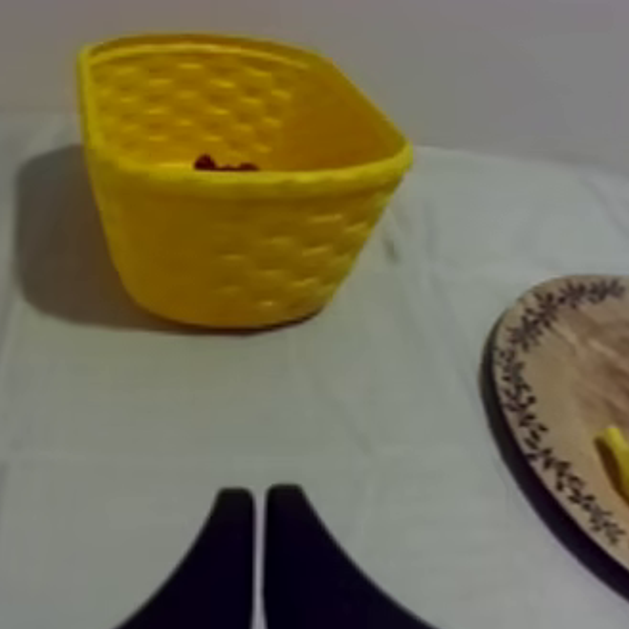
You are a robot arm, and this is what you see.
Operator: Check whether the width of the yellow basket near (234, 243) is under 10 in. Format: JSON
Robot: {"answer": true}
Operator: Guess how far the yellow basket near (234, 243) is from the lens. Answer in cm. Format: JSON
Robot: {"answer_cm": 39.0}
